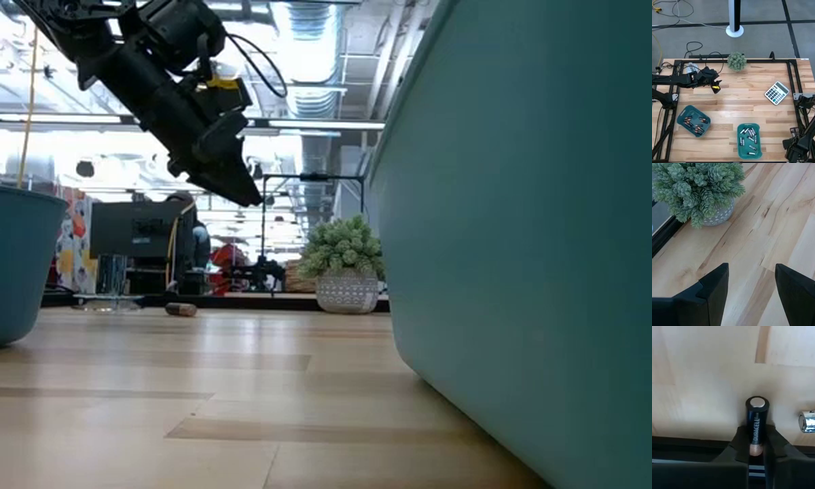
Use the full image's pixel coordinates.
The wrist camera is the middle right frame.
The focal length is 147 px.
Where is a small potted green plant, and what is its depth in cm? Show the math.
Position in the image: (698, 187)
Edge pixels: (653, 195), (740, 195)
Size in pixels = 740 - 653 = 87 px
Real size ≈ 13.8 cm
Distance = focal length * real size / size in pixels = 147 * 13.8 / 87 = 23.3 cm
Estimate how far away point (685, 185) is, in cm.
19.6
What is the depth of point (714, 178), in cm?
20.4
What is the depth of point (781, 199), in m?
0.33
